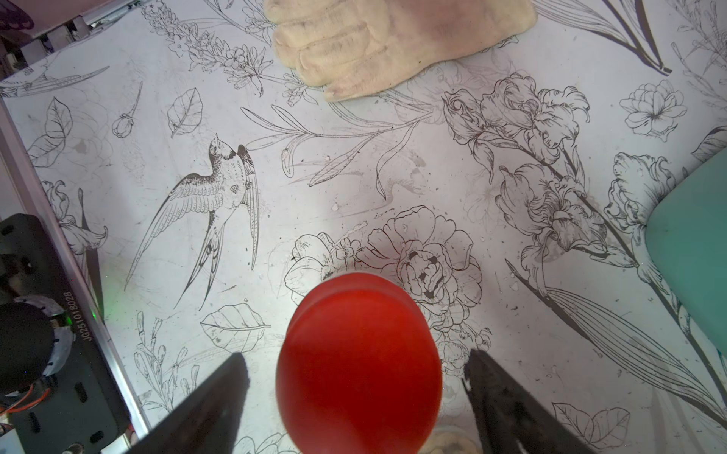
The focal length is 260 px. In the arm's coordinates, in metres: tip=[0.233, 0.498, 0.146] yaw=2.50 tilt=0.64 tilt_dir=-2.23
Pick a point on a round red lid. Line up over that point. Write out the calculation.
Round red lid: pixel (357, 373)
Going straight down, the gripper lands at: (358, 368)
Offset right in the image ≈ 0.000 m
Offset up in the image ≈ -0.001 m
Image right, in the arm's axes = (cos(yaw), sin(yaw)) = (cos(2.50), sin(2.50)) = (-0.801, 0.598)
Image up, in the arm's axes = (-sin(yaw), cos(yaw)) = (-0.598, -0.801)
Move = offset right · image right + offset up · image up = 0.000 · (-0.801, 0.598) + (-0.001) · (-0.598, -0.801) = (0.001, 0.001) m
New position = tip + move = (0.233, 0.498) + (0.001, 0.001) = (0.234, 0.499) m
Length of the move = √(0.001² + 0.001²) = 0.001 m
Lined up before moving (within 0.02 m)? 0.001 < 0.02, so yes
